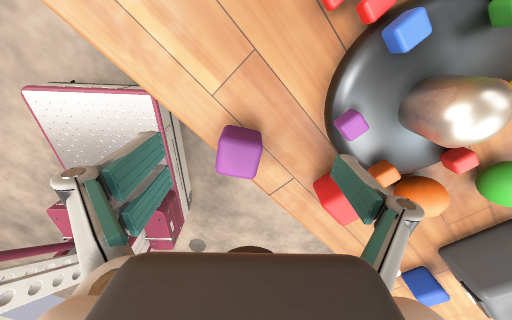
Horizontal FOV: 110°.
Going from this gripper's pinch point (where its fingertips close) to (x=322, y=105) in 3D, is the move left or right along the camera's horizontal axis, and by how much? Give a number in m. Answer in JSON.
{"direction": "right", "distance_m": 0.085}

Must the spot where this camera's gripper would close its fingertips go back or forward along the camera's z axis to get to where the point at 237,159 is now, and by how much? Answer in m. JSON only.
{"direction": "forward", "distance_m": 0.068}

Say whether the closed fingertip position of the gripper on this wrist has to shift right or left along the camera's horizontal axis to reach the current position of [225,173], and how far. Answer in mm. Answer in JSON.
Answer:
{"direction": "left", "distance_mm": 32}

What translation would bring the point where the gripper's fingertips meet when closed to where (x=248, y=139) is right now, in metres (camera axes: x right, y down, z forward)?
(-0.005, -0.024, 0.066)

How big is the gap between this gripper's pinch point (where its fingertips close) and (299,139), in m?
0.131

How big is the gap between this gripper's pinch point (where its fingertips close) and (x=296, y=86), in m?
0.127

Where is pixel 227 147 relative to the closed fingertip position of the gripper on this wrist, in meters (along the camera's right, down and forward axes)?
(-0.027, -0.015, 0.060)

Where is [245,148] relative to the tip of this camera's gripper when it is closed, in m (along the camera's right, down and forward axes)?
(-0.008, -0.014, 0.062)

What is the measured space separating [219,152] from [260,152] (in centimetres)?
4.5

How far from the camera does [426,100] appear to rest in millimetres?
165

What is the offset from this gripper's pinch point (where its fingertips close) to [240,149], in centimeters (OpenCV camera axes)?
(-1.3, -1.3, 6.2)

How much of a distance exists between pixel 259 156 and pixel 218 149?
0.150 feet

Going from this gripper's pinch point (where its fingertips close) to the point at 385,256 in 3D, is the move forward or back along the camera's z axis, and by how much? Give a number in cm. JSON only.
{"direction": "back", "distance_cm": 7.0}

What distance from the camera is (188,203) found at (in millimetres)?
1162

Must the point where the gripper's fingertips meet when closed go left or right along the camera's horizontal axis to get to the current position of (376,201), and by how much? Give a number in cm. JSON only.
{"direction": "right", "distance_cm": 6.3}

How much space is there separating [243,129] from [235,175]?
5.7 centimetres

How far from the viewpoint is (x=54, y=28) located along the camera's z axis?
2.655ft

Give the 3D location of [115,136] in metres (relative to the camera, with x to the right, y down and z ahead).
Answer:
(-0.631, -0.105, 0.813)

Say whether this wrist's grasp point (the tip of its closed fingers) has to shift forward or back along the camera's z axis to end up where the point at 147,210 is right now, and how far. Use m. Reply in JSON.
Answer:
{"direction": "back", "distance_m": 0.026}

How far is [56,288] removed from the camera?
543mm
